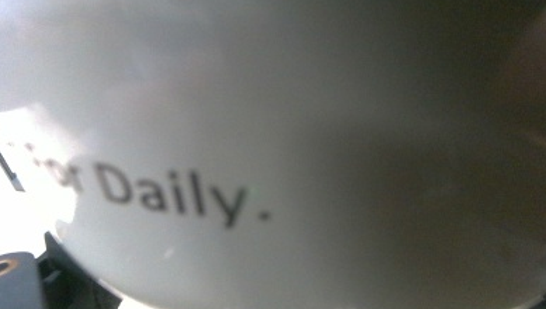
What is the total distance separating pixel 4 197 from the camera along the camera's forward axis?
11.33 inches

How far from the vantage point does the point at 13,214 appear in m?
0.27

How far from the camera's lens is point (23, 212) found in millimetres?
268

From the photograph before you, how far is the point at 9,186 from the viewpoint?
1.000 ft

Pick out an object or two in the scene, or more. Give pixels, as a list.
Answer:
- tumbler [284, 141]

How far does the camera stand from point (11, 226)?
9.96 inches
